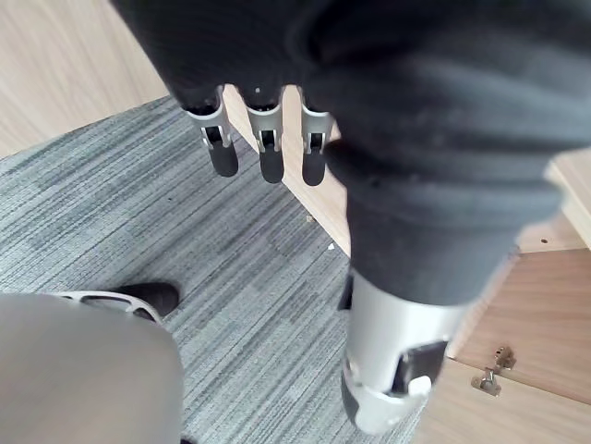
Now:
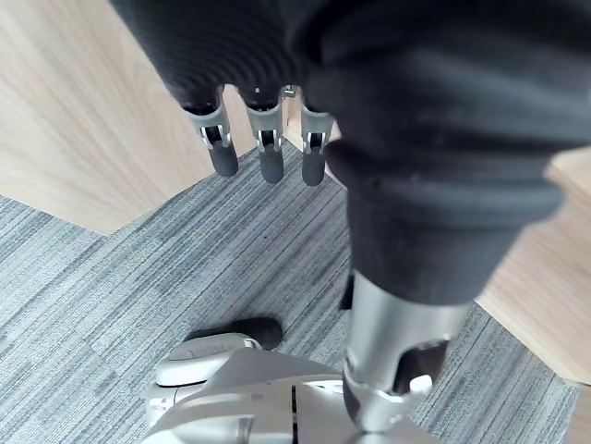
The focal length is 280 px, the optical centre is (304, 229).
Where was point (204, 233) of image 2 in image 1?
[95, 185]
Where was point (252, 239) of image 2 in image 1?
[155, 199]
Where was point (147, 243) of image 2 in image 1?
[20, 189]
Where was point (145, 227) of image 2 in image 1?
[20, 169]
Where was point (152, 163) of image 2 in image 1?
[19, 89]
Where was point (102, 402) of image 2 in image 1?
out of view
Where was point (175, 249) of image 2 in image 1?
[57, 199]
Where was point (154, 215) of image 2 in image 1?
[33, 156]
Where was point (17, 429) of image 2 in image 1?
out of view
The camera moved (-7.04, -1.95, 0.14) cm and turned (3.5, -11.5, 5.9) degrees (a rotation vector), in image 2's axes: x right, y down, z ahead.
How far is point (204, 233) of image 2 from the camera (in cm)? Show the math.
In image 1: (95, 185)
Lens distortion: small
Without the rotation = (95, 185) rotated by (-3.5, 11.5, -5.9) degrees = (171, 223)
Shift in x = 171 - 204 = -33 px
Pixels from centre = 171 - 304 = -133 px
Depth = (focal length * move right - pixels from centre * move ahead) / shift = (280 * (-7.04) - (-133) * 0.14) / (-33) = (-1971.2 - (-18.62)) / (-33) = -1952.58 / (-33) = 59.2 cm
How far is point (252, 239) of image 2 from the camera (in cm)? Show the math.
In image 1: (155, 199)
Lens distortion: small
Without the rotation = (155, 199) rotated by (-3.5, 11.5, -5.9) degrees = (220, 229)
Shift in x = 220 - 252 = -32 px
Pixels from centre = 220 - 304 = -84 px
Depth = (focal length * move right - pixels from centre * move ahead) / shift = (280 * (-7.04) - (-84) * 0.14) / (-32) = (-1971.2 - (-11.76)) / (-32) = -1959.44 / (-32) = 61.2 cm
